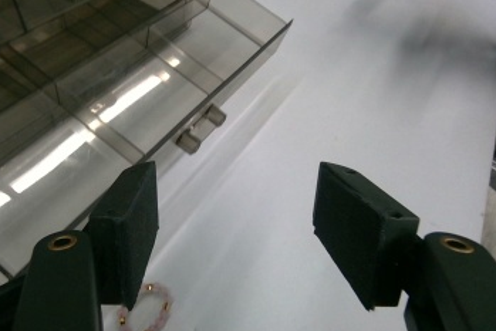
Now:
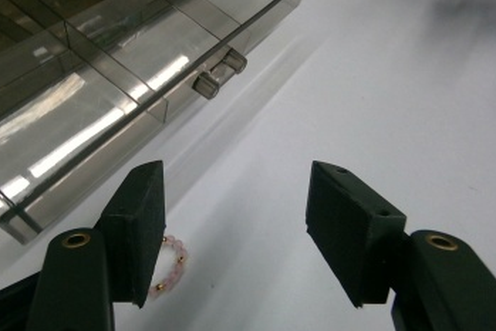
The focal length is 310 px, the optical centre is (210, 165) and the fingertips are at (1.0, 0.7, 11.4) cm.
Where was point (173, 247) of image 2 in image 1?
[158, 294]
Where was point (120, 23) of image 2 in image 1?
[107, 76]
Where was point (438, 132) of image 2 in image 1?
[404, 170]
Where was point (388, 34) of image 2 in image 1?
[359, 73]
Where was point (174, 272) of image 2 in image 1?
[159, 318]
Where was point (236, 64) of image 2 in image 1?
[217, 119]
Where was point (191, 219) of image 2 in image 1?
[175, 264]
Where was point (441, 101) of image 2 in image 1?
[407, 139]
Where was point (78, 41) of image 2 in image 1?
[67, 98]
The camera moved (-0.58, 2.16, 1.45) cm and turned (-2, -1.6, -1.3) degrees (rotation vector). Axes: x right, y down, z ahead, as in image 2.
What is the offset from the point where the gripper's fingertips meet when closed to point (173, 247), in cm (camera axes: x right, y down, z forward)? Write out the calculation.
In image 1: (158, 294)
Lens distortion: small
Without the rotation = (158, 294) rotated by (2, 1.6, 1.3) degrees = (165, 280)
Disparity in y = 280 − 247 = 33 px
Pixels from centre = 280 − 165 = 115 px
Depth = (focal length × move down − pixels from centre × move ahead) ÷ disparity = (310 × 2.16 − 115 × 1.45) ÷ 33 = (669.6 − 166.75) ÷ 33 = 502.85 ÷ 33 = 15.2 cm
Right of the camera = (x − centre x) × depth ÷ focal length = (173 − 210) × 15.2 ÷ 310 = -1.8 cm
Down from the camera = (y − centre y) × depth ÷ focal length = (247 − 165) × 15.2 ÷ 310 = 4.0 cm
Offset = (right, down, depth) − fingertips = (-1.8, 4.0, 15.2) − (1.0, 0.7, 11.4) = (-2.8, 3.3, 3.8) cm
Would the fingertips close on that exact spot? no
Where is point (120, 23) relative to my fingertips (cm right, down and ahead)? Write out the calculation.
In image 1: (107, 76)
Lens distortion: small
Without the rotation = (107, 76) rotated by (2, 1.6, 1.3) degrees = (118, 63)
Disparity in y = 63 − 23 = 40 px
Pixels from centre = 63 − 165 = -102 px
Depth = (focal length × move down − pixels from centre × move ahead) ÷ disparity = (310 × 2.16 − (-102) × 1.45) ÷ 40 = (669.6 − (-147.9)) ÷ 40 = 817.5 ÷ 40 = 20.4 cm
Right of the camera = (x − centre x) × depth ÷ focal length = (120 − 210) × 20.4 ÷ 310 = -5.9 cm
Down from the camera = (y − centre y) × depth ÷ focal length = (23 − 165) × 20.4 ÷ 310 = -9.3 cm
Offset = (right, down, depth) − fingertips = (-5.9, -9.3, 20.4) − (1.0, 0.7, 11.4) = (-6.9, -10.0, 9.0) cm
Would the fingertips close on that exact spot? no
